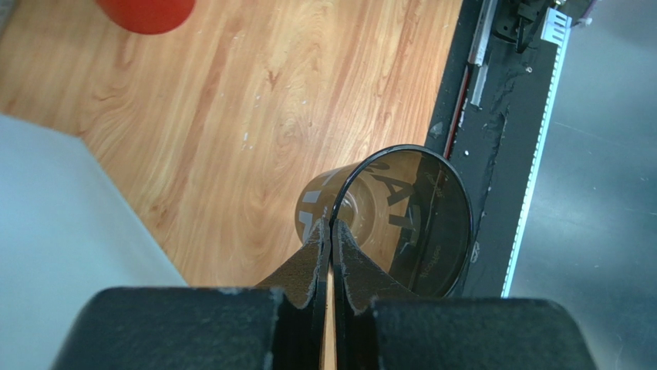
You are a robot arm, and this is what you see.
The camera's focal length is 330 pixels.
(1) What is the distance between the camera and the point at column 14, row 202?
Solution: About 18.6 cm
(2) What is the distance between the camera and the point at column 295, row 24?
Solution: About 39.9 cm
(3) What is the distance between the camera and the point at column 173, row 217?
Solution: About 36.3 cm
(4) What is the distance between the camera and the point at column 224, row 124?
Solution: About 37.8 cm
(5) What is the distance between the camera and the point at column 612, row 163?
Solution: About 47.6 cm
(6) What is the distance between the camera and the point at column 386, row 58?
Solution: About 42.0 cm
